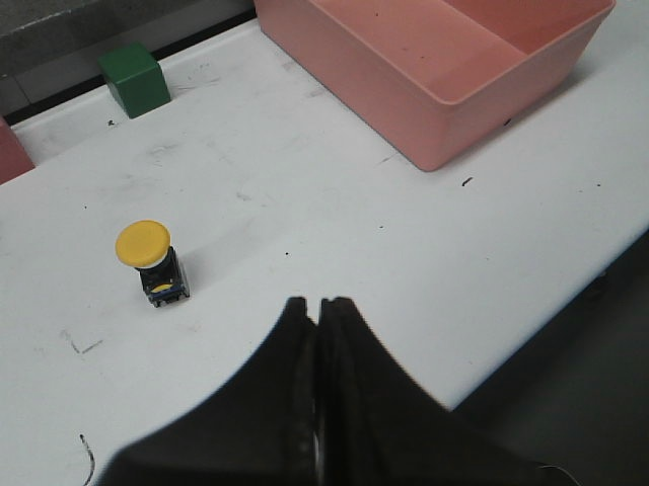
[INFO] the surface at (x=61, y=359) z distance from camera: 38.2 centimetres
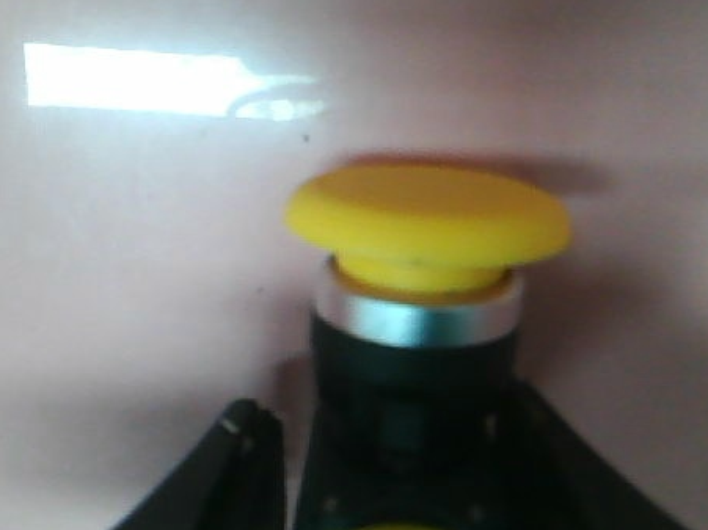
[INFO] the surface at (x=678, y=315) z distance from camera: 13.4 centimetres
